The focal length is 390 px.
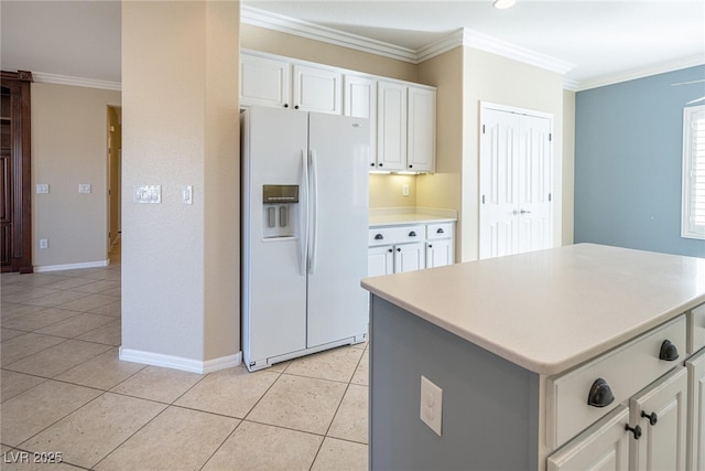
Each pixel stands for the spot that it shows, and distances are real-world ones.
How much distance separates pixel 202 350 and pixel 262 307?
48 centimetres

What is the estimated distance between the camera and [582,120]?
533cm

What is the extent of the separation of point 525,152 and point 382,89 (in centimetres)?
177

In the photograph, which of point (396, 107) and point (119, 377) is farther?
point (396, 107)

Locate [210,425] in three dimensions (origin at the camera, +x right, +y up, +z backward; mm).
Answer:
(-718, -961, -1954)

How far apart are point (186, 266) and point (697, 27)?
15.8 ft

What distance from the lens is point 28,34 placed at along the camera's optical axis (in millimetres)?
3854

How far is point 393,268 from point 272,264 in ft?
3.93

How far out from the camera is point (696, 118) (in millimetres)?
4266

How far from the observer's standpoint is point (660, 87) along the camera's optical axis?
14.9 ft

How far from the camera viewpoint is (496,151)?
3.96 m

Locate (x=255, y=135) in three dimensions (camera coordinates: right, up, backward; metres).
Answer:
(-0.61, 0.63, -2.42)

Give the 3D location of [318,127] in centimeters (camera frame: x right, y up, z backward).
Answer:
(-23, 75, -267)

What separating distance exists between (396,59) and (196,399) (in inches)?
142

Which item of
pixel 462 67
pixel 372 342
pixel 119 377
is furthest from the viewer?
pixel 462 67

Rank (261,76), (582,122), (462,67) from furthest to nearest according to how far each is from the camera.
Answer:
(582,122), (462,67), (261,76)

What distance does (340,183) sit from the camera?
9.16ft

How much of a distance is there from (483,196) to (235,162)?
2.48m

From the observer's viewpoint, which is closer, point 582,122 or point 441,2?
point 441,2

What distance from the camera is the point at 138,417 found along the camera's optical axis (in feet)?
6.60

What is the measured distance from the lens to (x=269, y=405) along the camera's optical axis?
84.1 inches

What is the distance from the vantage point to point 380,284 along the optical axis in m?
1.27

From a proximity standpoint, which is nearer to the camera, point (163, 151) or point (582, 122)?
point (163, 151)
